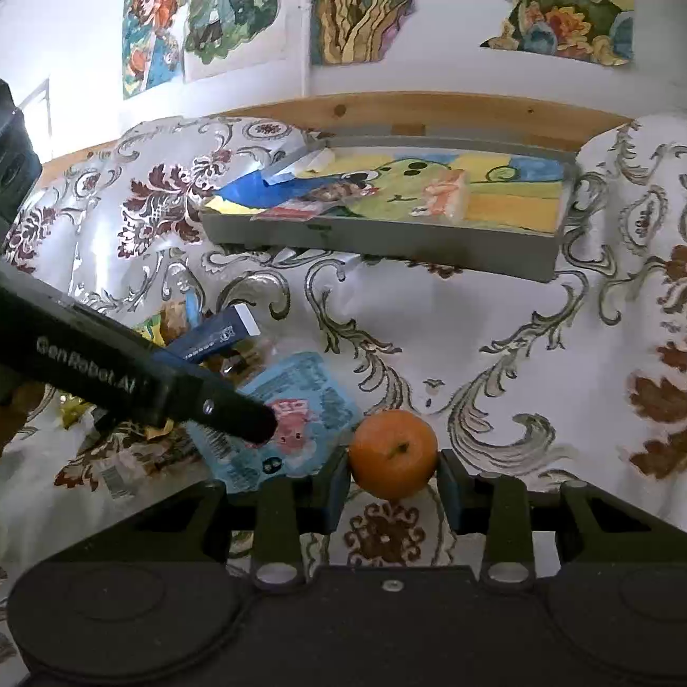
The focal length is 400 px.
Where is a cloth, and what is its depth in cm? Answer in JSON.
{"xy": [651, 375], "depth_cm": 17.9}
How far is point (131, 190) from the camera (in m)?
0.383
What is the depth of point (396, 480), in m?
0.128
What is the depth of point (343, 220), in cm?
28.4
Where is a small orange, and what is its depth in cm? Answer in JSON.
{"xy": [393, 449], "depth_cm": 13.0}
